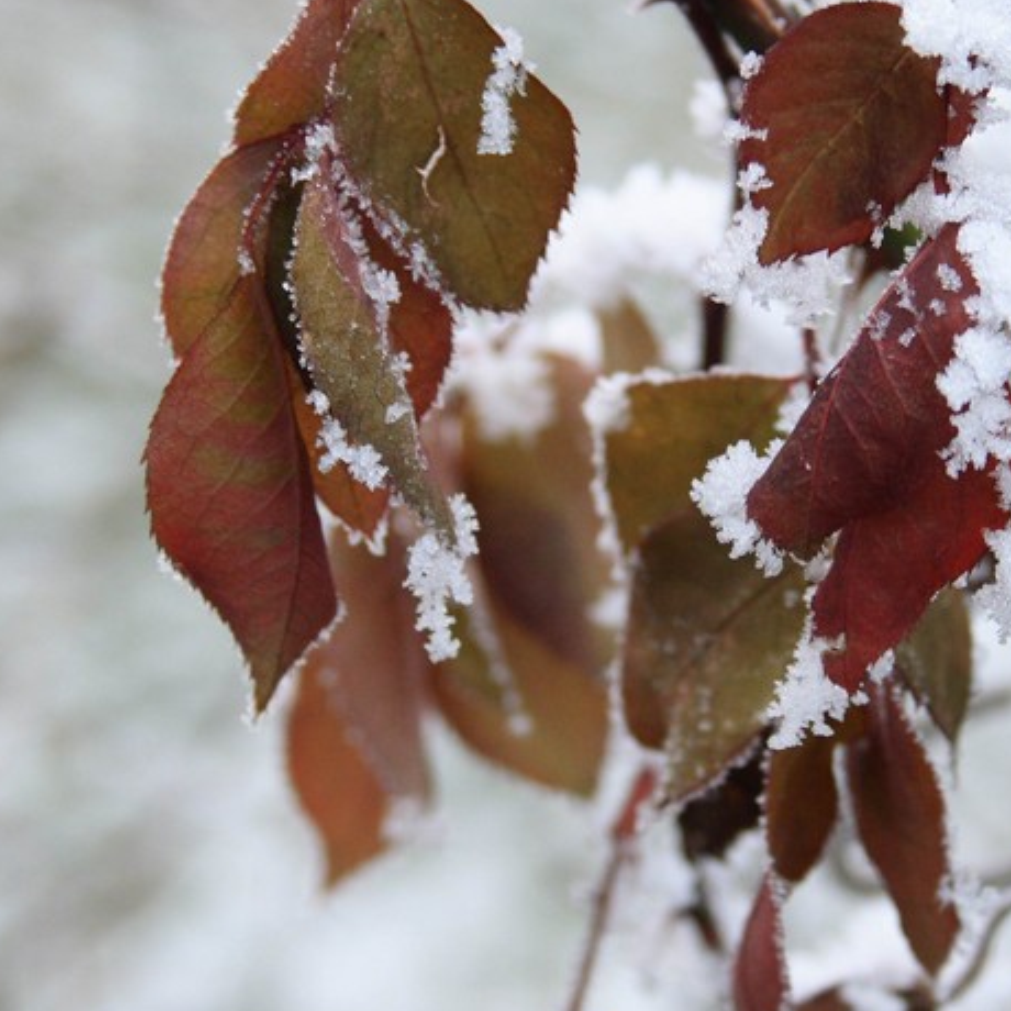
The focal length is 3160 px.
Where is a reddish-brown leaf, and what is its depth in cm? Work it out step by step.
Position in the image: (882, 471)
Edges: (847, 686), (926, 242)
Size in pixels = sqrt((926 - 847)^2 + (686 - 242)^2) = 451 px
True size: about 4.1 cm
Depth = focal length * true size / size in pixels = 3160 * 4.1 / 451 = 28.7 cm
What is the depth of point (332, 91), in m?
0.29
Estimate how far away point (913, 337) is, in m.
0.28
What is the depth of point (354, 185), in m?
0.29
